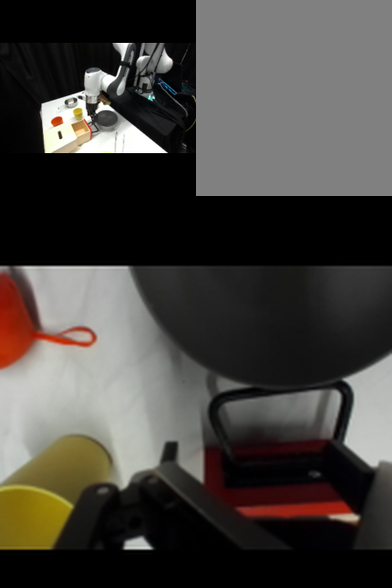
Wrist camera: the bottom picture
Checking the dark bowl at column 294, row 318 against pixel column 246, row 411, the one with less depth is the dark bowl at column 294, row 318.
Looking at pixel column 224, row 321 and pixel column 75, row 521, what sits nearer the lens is pixel column 75, row 521.
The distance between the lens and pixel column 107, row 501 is 3.6 inches.
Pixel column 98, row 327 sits 8.5 inches from the camera.
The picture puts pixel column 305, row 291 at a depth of 7.8 inches.
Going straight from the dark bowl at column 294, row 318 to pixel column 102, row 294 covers 5.6 inches.
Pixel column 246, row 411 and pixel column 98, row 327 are 5.5 inches apart.
